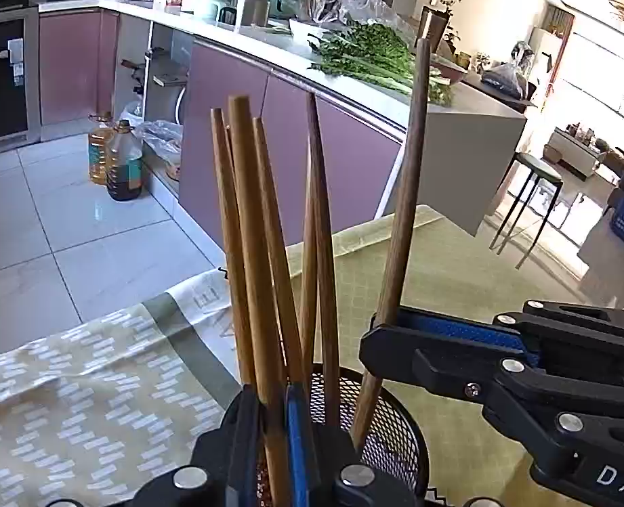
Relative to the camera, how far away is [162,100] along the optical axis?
1544 mm

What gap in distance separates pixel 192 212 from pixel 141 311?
123.5cm

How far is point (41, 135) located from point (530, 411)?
8.072ft

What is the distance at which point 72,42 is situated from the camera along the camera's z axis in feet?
5.57

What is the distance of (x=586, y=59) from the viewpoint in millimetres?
5052

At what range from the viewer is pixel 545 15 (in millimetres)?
5355

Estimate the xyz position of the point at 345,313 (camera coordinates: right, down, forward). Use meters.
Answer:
(0.029, 0.050, 0.353)

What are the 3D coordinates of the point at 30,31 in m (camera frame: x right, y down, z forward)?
(-1.334, -1.145, 1.490)

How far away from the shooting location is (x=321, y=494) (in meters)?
0.07

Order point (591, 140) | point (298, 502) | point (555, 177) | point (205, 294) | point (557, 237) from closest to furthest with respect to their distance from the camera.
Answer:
point (298, 502), point (205, 294), point (555, 177), point (557, 237), point (591, 140)

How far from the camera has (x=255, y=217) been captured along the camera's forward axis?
0.11 meters

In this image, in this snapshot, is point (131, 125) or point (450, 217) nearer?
point (450, 217)

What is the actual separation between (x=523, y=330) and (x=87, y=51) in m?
2.35

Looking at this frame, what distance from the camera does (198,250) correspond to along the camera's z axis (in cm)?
151.4

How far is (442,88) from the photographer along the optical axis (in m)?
0.77

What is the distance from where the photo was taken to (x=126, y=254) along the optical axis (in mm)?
1401

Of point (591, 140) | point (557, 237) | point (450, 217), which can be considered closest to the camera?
point (450, 217)

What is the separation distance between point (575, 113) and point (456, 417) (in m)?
6.76

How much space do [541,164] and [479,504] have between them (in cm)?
257.2

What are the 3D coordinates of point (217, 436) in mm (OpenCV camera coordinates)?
(-23, 44, 93)

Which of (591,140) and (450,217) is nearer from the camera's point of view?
(450,217)

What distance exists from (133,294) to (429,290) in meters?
1.11

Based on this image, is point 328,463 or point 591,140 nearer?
point 328,463
